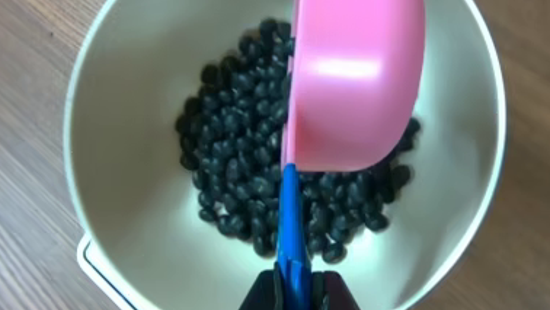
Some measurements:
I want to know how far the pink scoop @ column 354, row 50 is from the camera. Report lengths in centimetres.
10.8 centimetres

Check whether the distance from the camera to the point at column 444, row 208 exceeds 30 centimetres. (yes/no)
no

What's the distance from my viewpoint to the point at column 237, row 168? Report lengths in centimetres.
23.0 centimetres

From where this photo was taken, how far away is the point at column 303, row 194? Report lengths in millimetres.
220 millimetres

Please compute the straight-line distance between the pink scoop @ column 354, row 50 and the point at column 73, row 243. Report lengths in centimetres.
26.1 centimetres

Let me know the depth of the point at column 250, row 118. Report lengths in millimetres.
232 millimetres

